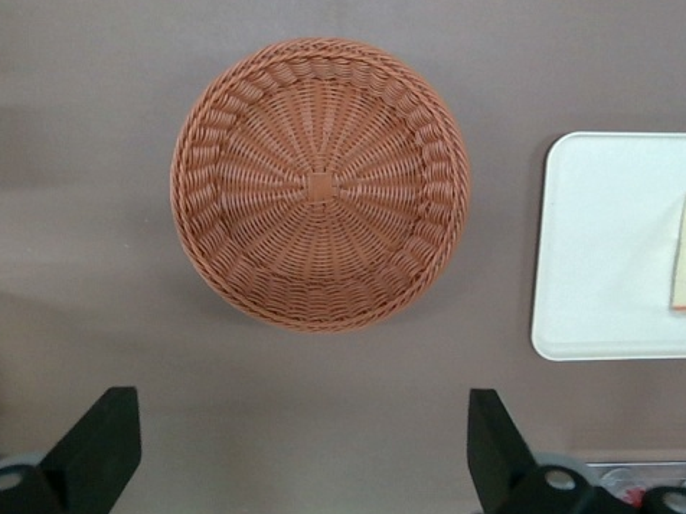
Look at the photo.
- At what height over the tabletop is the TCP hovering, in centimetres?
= 44.8
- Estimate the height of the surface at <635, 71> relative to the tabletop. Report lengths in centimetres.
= 0.0
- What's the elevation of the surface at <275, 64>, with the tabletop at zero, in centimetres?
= 5.0
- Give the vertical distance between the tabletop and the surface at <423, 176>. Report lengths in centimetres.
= 1.6
